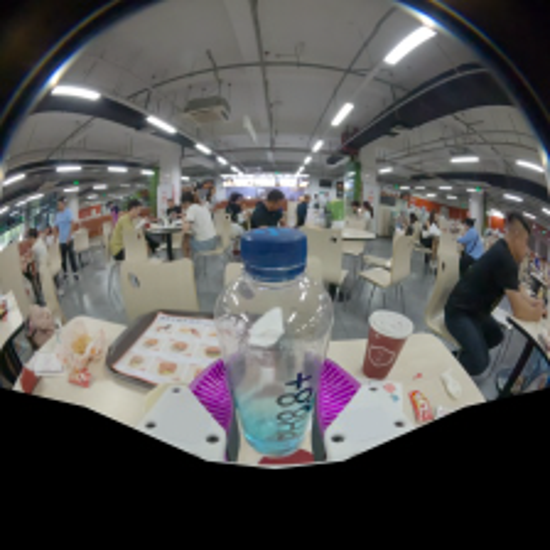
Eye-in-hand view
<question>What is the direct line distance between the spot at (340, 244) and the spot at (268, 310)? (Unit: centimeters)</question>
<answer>168.3 centimeters</answer>
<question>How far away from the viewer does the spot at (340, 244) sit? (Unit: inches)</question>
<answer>65.4 inches</answer>
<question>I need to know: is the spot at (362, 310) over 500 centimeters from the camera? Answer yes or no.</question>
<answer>no</answer>
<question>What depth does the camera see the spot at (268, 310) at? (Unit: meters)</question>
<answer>0.078 meters</answer>
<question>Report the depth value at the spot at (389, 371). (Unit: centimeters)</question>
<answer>35.4 centimeters</answer>
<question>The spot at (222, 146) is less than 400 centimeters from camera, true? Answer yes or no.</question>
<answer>no</answer>
